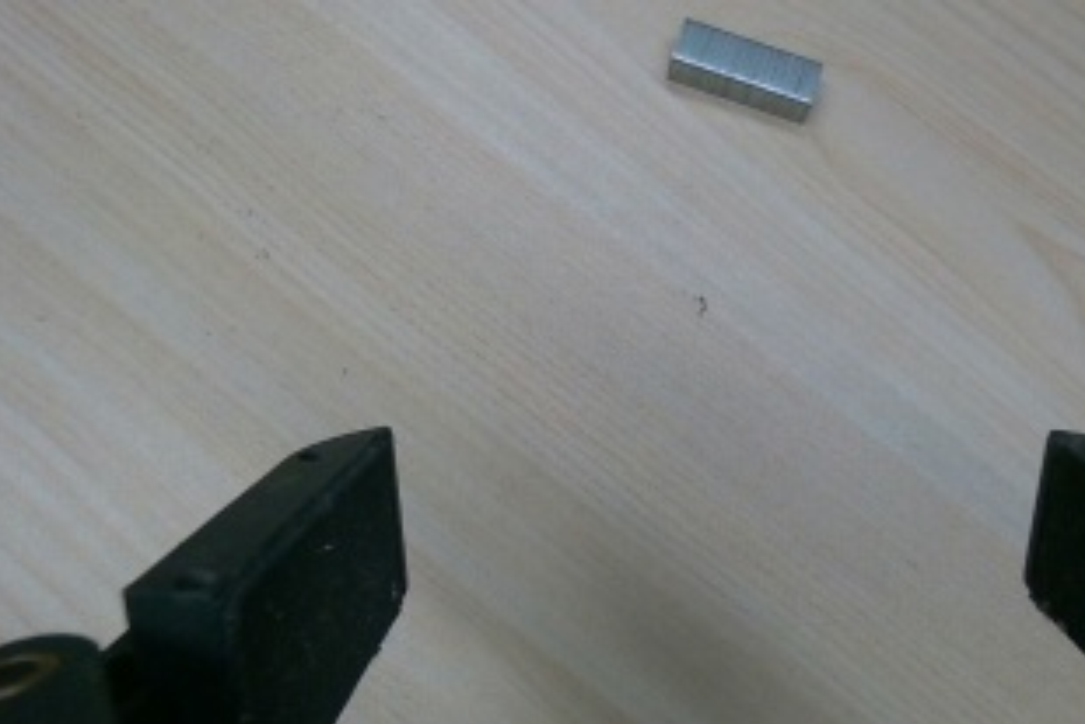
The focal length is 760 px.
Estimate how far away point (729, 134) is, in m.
0.186
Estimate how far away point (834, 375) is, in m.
0.175
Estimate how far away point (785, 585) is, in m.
0.163
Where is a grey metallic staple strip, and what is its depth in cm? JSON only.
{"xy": [736, 68], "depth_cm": 18.2}
